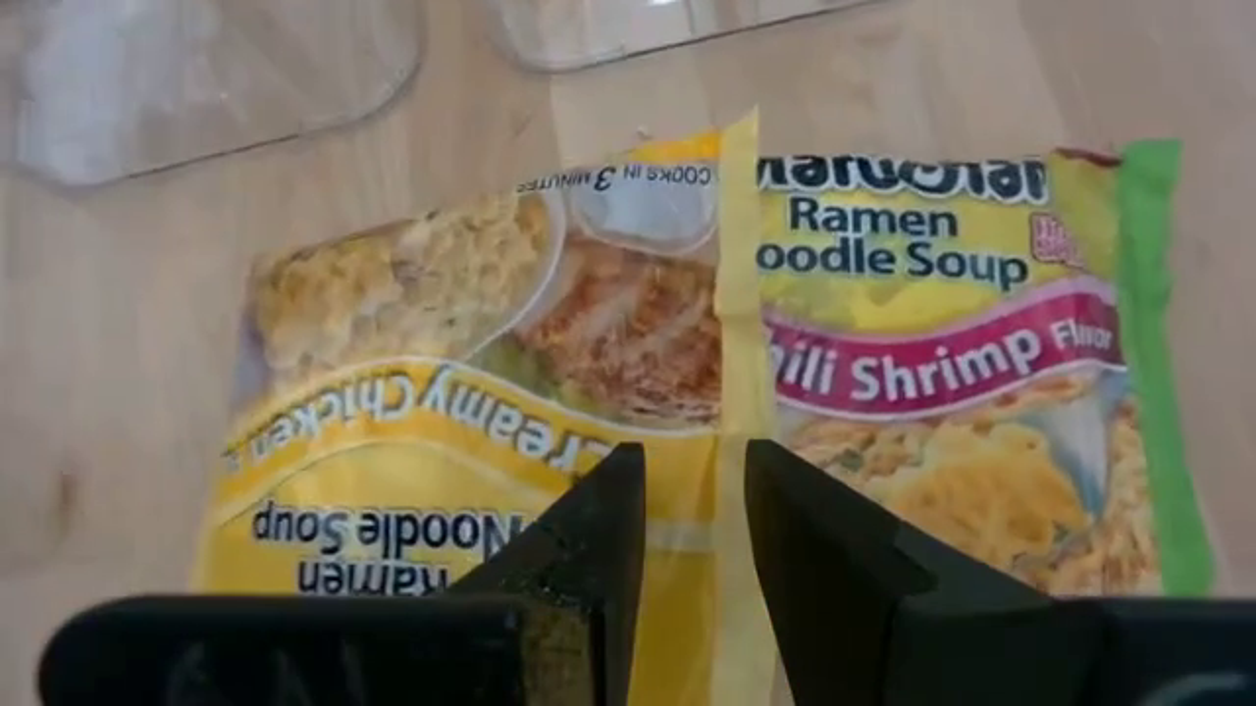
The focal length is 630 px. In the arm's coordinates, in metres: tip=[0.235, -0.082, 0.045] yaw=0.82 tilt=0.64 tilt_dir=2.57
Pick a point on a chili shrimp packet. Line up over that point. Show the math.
Chili shrimp packet: at (960, 373)
Spot straight below the gripper: (695, 464)
Offset right in the picture ≈ 0.053 m
Offset up in the picture ≈ 0.018 m
Picture right, in the arm's axes = (cos(yaw), sin(yaw)) = (cos(0.82), sin(0.82)) = (0.682, 0.731)
Picture up, in the arm's axes = (-sin(yaw), cos(yaw)) = (-0.731, 0.682)
Move = offset right · picture right + offset up · picture up = 0.053 · (0.682, 0.731) + 0.018 · (-0.731, 0.682) = (0.023, 0.051) m
Goal = tip + move = (0.235, -0.082) + (0.023, 0.051) = (0.258, -0.031) m
Length of the move = √(0.023² + 0.051²) = 0.056 m
Lined up to begin with (within 0.02 m)? 0.056 ≥ 0.02, so no
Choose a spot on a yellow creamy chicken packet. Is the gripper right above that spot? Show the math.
Yellow creamy chicken packet: at (471, 410)
Spot straight below the gripper: (695, 464)
Offset right in the picture ≈ -0.044 m
Offset up in the picture ≈ 0.010 m
Picture right, in the arm's axes = (cos(yaw), sin(yaw)) = (cos(0.82), sin(0.82)) = (0.682, 0.731)
Picture up, in the arm's axes = (-sin(yaw), cos(yaw)) = (-0.731, 0.682)
Move = offset right · picture right + offset up · picture up = -0.044 · (0.682, 0.731) + 0.010 · (-0.731, 0.682) = (-0.037, -0.025) m
Goal = tip + move = (0.235, -0.082) + (-0.037, -0.025) = (0.198, -0.107) m
Length of the move = √((-0.037)² + (-0.025)²) = 0.045 m
Lined up (within 0.02 m)? 0.045 ≥ 0.02, so no
